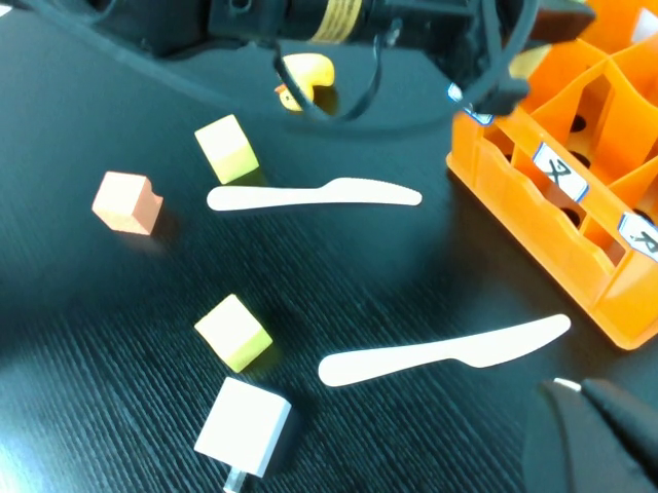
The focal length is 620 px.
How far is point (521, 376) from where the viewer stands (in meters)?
0.416

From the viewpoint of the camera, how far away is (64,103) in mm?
583

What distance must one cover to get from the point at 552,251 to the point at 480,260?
0.179 ft

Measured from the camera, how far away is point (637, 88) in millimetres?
405

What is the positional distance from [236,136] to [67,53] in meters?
0.227

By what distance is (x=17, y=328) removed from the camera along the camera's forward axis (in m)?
0.485

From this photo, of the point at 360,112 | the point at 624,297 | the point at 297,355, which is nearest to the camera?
the point at 624,297

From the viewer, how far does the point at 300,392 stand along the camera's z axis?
0.431 meters

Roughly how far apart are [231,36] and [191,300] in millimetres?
255

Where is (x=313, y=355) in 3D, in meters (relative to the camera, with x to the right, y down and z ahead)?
(-0.010, 0.068, 0.442)

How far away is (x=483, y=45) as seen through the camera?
0.944ft

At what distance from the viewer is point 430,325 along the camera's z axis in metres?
0.441

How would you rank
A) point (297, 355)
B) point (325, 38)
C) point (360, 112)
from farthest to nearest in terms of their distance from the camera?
point (360, 112), point (297, 355), point (325, 38)

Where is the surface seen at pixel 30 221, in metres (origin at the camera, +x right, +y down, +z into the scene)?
(-0.249, -0.033, 0.527)

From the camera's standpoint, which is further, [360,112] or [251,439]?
[360,112]

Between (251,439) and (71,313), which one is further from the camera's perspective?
(71,313)

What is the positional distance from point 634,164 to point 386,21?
0.695 ft

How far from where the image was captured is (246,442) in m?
0.399

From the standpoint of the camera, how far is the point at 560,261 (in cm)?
41.7

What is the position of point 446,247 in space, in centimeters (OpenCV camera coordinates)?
(8.9, -1.0, 46.6)

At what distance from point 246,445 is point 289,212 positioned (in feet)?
0.614

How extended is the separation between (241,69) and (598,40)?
300 mm

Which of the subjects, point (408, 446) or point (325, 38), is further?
point (408, 446)
